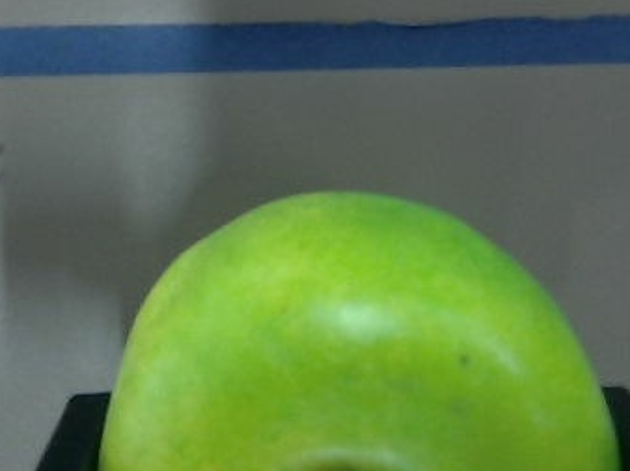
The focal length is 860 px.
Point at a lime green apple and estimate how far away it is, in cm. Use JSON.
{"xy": [349, 376], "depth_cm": 13.1}
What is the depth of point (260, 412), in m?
0.131
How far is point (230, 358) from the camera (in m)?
0.134
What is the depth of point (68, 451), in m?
0.130
